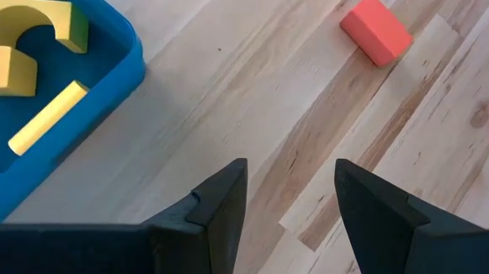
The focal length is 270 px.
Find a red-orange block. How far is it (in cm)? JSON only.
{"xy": [371, 24], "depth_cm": 24.8}
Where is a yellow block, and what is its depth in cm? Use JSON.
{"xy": [66, 100], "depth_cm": 19.5}
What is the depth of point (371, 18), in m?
0.248
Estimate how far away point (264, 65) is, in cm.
25.6
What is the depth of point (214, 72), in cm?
24.7
